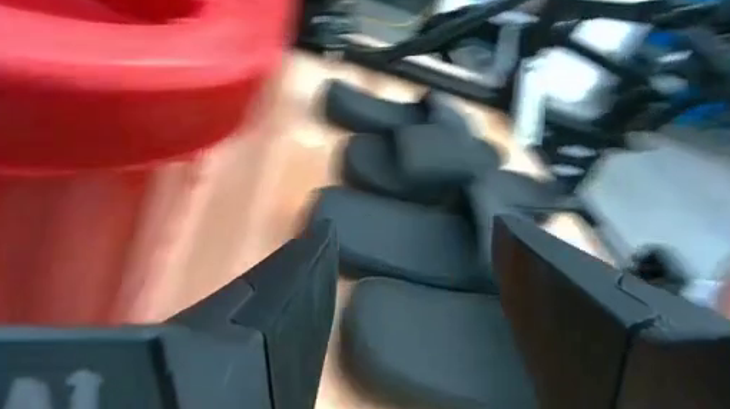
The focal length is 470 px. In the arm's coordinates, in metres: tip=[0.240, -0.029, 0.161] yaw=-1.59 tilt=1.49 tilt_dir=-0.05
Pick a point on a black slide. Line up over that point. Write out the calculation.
Black slide: pixel (359, 112)
Spot straight below the gripper: below the picture
Offset right in the picture ≈ 0.013 m
Offset up in the picture ≈ 0.410 m
Picture right, in the arm's axes = (cos(yaw), sin(yaw)) = (cos(-1.59), sin(-1.59)) = (-0.019, -1.000)
Picture up, in the arm's axes = (-sin(yaw), cos(yaw)) = (1.000, -0.019)
Move = offset right * picture right + offset up * picture up = 0.013 * (-0.019, -1.000) + 0.410 * (1.000, -0.019) = (0.410, -0.021) m
Goal = tip + move = (0.240, -0.029) + (0.410, -0.021) = (0.650, -0.050) m
Length of the move = sqrt(0.410^2 + (-0.021)^2) = 0.411 m
Lined up to begin with (within 0.02 m)? 0.411 >= 0.02, so no
